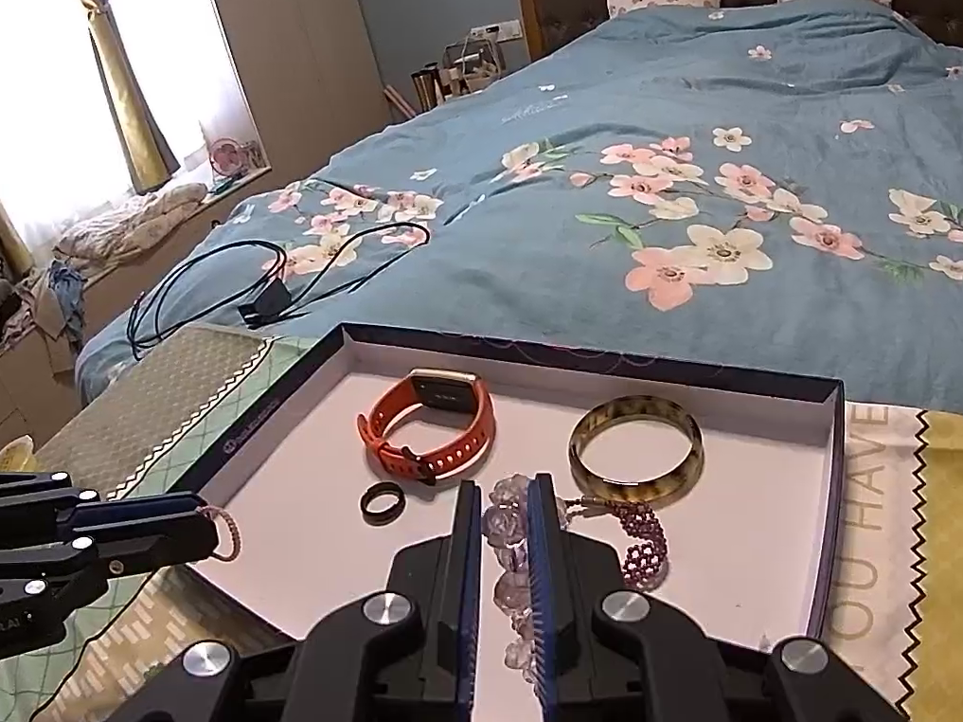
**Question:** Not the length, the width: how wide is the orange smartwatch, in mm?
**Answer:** 67

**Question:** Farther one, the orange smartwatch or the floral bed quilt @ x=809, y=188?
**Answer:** floral bed quilt

